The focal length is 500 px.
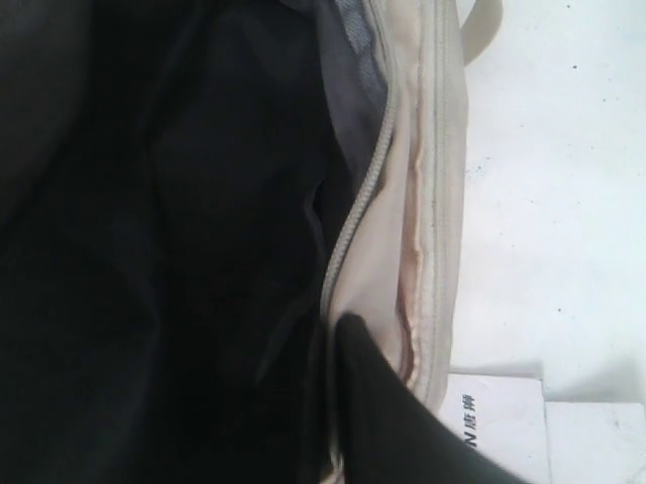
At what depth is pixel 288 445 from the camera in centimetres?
6.8

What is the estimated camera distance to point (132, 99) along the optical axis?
9.89 inches

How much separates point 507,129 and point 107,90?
0.21m

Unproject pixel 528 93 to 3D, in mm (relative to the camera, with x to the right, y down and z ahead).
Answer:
(115, -70, 278)

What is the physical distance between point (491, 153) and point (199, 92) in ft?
0.51

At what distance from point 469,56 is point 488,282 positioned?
0.13 metres

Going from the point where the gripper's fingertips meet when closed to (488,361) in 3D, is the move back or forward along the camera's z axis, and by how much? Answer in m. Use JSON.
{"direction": "forward", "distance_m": 0.106}

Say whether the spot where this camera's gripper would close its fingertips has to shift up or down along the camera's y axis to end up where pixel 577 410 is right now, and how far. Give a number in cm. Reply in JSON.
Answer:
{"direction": "down", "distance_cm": 5.0}

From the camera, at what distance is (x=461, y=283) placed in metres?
0.24

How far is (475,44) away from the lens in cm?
28.9

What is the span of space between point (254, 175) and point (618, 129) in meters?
0.19

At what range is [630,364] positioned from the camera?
0.22 meters

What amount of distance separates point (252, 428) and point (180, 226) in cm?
17.4

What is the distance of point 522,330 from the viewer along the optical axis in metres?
0.23

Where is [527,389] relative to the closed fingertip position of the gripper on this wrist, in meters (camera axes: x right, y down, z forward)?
(0.088, 0.043, 0.100)

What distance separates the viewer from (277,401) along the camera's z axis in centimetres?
8.0

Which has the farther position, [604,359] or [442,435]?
[604,359]

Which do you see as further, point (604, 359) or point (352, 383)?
point (604, 359)

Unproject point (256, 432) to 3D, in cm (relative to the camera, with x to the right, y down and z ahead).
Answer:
(-0.9, 3.1, 7.2)

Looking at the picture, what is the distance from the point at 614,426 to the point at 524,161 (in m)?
0.13

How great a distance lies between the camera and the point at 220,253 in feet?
0.76

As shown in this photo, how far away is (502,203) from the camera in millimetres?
255

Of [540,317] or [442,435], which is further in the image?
[540,317]

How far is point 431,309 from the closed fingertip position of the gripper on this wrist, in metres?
0.03

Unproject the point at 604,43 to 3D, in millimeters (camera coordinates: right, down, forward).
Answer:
(162, -101, 287)
